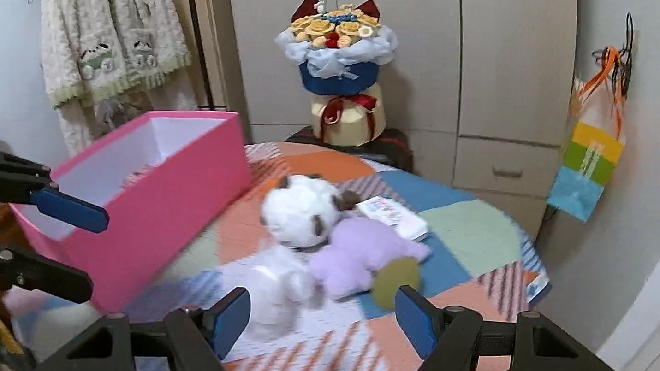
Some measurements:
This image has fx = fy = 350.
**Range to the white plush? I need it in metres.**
0.331 meters.

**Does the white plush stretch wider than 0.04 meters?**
Yes.

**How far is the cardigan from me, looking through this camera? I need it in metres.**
0.845 meters.

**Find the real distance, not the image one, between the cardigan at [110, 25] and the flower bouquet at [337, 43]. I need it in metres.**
0.792 meters.

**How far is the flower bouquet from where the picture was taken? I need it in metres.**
0.681 meters.

